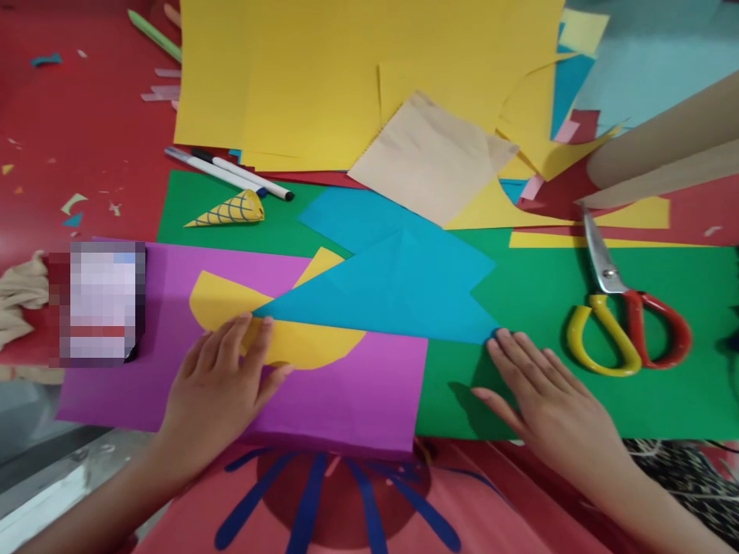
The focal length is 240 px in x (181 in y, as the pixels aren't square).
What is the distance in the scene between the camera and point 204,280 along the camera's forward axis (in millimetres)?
244

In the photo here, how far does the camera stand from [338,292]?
0.255 metres

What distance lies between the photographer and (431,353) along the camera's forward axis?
263 mm

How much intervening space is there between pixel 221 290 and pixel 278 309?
0.068m

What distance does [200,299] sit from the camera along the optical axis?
24.2 centimetres

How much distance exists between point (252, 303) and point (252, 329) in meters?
0.037

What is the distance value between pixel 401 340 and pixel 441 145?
26.3 centimetres

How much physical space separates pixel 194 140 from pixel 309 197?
146 millimetres

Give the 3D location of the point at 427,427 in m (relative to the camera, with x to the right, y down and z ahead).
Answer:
(0.058, 0.207, 0.257)

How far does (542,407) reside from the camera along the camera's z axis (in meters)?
0.219

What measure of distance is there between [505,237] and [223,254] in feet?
0.998

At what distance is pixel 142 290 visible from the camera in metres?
0.234

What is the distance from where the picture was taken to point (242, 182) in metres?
0.244

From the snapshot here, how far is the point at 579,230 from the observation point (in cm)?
28.9

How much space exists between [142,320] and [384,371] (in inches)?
10.64

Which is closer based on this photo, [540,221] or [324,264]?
[324,264]

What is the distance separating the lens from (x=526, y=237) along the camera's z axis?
27.9cm

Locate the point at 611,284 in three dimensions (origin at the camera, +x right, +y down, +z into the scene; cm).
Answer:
(24.7, 1.1, 28.2)

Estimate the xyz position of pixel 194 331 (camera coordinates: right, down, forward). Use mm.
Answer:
(-190, 78, 241)
